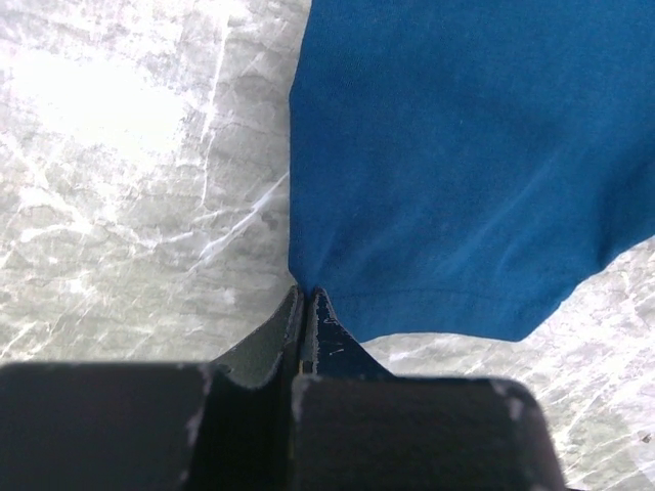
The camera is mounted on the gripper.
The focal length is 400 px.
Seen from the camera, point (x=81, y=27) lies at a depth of 11.9 centimeters.
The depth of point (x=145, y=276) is 16.4 centimeters.
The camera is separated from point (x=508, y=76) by 14.5 centimeters.
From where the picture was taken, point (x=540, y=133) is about 16.0 centimeters away.
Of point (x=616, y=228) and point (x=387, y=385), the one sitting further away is point (x=616, y=228).
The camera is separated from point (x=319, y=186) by 15.5 centimeters.
